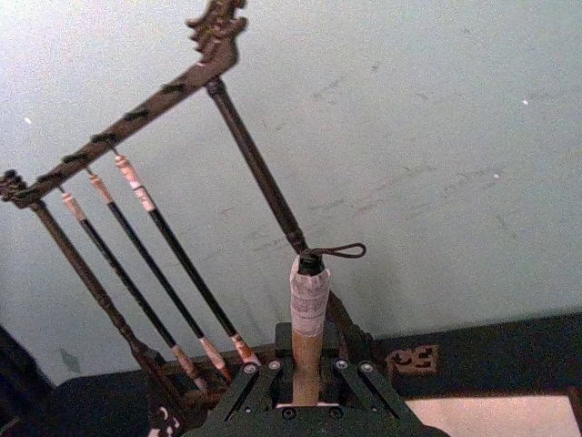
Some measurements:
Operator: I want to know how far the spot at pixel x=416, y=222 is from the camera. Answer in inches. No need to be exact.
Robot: 14
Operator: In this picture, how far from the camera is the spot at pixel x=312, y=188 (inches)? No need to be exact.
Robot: 15
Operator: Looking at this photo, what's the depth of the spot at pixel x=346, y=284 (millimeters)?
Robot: 423
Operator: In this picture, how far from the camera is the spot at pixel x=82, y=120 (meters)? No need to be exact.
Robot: 0.45
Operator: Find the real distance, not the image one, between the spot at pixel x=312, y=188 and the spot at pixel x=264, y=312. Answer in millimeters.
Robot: 207
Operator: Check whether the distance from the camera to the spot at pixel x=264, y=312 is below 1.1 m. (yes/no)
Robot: yes
